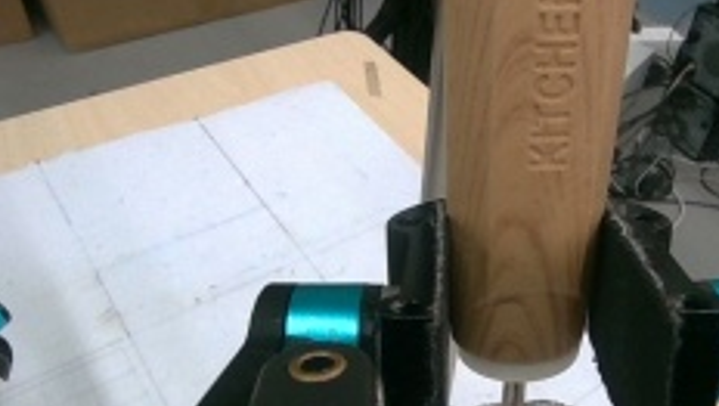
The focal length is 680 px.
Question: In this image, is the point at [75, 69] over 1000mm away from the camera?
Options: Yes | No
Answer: Yes

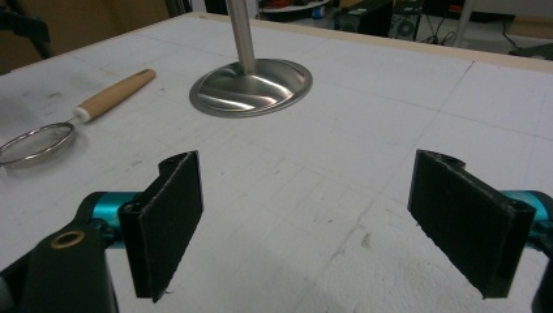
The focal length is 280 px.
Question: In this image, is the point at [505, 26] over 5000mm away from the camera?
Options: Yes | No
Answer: No

